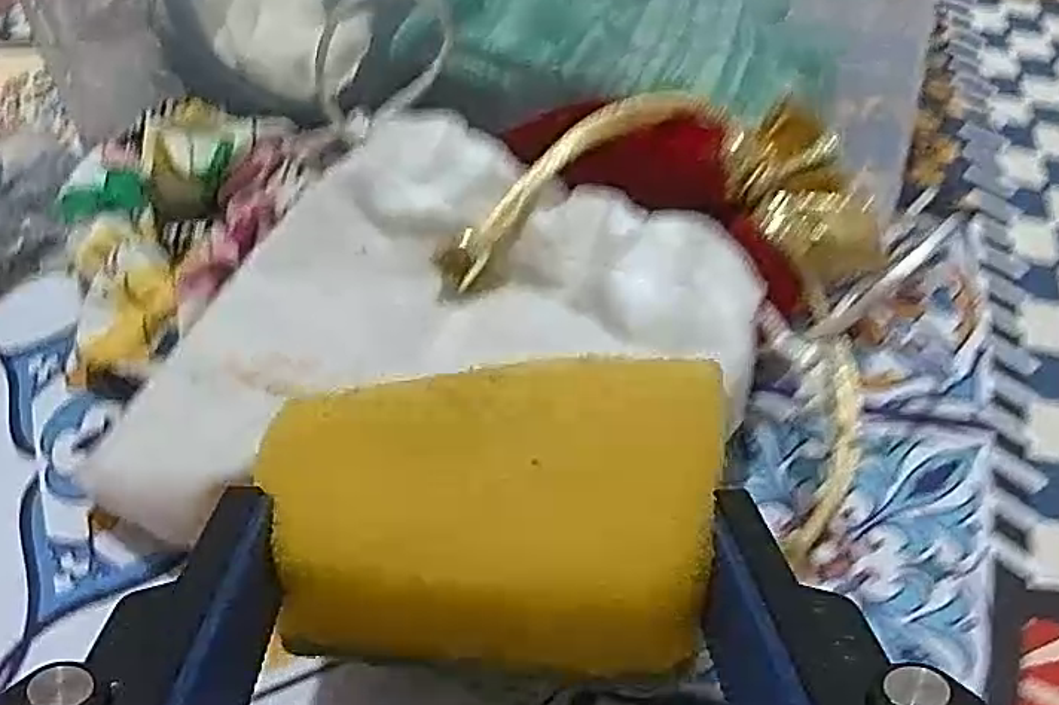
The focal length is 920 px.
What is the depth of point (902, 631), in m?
0.138
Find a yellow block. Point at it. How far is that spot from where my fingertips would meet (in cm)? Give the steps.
Where the fingertips would meet: at (485, 543), depth ≈ 12.9 cm
Yellow block: at (518, 513), depth ≈ 11.0 cm
Ahead = object depth - fingertip depth = 11.0 - 12.9 = -1.9 cm
Right of the fingertips ≈ 0.4 cm
Down from the fingertips ≈ -0.9 cm
Straight-line distance = sqrt(ahead^2 + right^2 + down^2) = sqrt((-1.9)^2 + 0.4^2 + (-0.9)^2) = 2.1 cm
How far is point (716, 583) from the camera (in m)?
0.101
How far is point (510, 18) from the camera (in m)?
0.199
